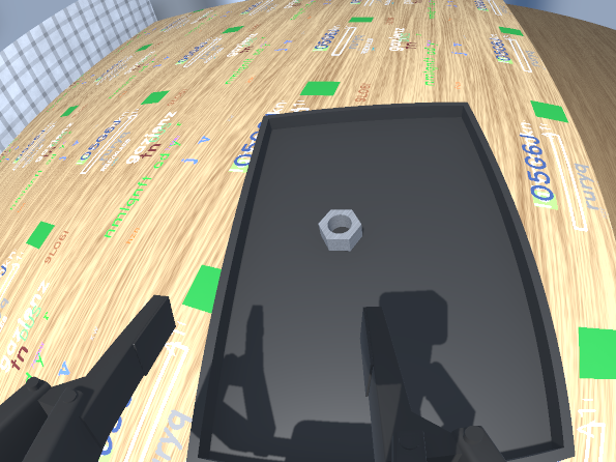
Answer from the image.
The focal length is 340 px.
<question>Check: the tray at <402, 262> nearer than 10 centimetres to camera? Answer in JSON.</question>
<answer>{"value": false}</answer>
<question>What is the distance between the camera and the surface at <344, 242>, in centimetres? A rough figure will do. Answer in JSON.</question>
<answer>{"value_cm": 22}</answer>
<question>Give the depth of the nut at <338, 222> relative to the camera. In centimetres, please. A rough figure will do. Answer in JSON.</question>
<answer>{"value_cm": 24}</answer>
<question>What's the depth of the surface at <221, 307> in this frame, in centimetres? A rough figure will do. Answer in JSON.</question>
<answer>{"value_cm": 20}</answer>
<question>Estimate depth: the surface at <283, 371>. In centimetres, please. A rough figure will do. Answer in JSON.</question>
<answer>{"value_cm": 19}</answer>
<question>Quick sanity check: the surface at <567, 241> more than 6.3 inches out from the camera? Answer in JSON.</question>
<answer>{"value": true}</answer>
